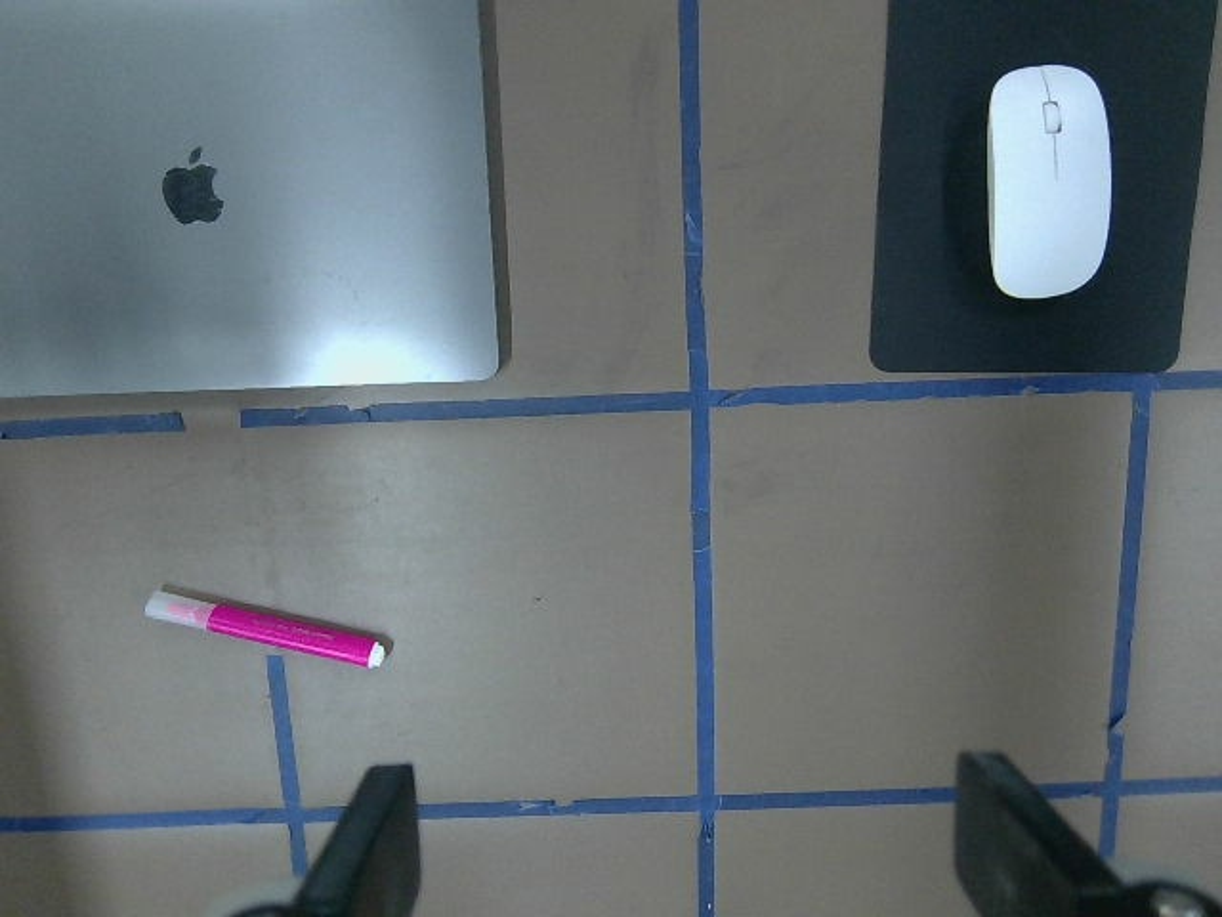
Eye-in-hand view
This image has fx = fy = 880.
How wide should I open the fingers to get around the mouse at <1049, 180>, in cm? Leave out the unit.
6.2
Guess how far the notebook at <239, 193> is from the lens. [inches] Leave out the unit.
17.8
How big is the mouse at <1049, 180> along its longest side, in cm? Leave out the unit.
11.3
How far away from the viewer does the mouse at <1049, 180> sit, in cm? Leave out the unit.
43.5
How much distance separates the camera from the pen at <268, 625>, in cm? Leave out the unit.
49.7
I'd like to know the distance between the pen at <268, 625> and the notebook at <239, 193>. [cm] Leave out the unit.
23.5
